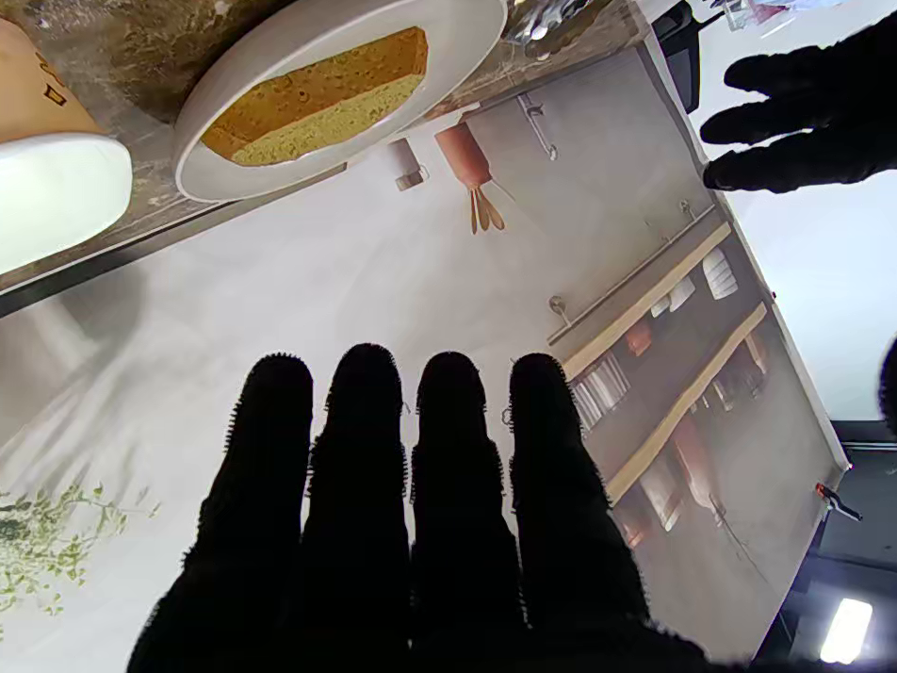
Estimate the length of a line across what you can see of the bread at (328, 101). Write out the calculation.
True span ≈ 16.2 cm
Edge pixels: (208, 145), (425, 66)
Apparent span = √((425 - 208)² + (145 - 66)²) = 231 px
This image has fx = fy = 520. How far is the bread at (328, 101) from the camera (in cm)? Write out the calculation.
Distance = focal length × true span / apparent span = 520 × 16.2 / 231 = 36.5 cm
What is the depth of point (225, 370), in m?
0.617
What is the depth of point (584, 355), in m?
0.845
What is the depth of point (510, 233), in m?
0.849
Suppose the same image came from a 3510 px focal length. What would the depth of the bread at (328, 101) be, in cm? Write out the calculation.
Distance = focal length × true span / apparent span = 3510 × 16.2 / 231 = 246.2 cm
